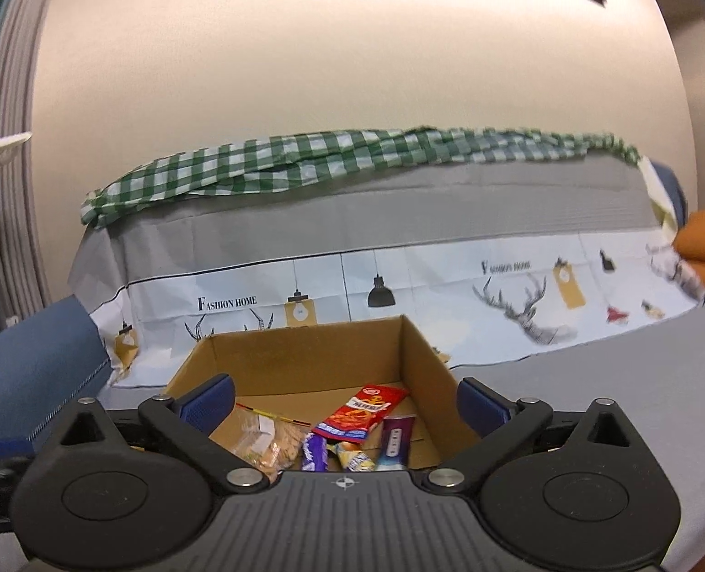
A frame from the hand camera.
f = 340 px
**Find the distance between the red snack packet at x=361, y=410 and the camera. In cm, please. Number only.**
40.0

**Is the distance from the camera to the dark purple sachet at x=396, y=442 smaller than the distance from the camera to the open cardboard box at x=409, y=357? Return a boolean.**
True

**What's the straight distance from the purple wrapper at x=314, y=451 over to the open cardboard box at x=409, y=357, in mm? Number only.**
176

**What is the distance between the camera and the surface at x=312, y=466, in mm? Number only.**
303

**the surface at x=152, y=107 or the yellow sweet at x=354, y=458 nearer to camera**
yellow sweet at x=354, y=458

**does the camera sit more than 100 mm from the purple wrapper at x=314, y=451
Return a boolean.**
True

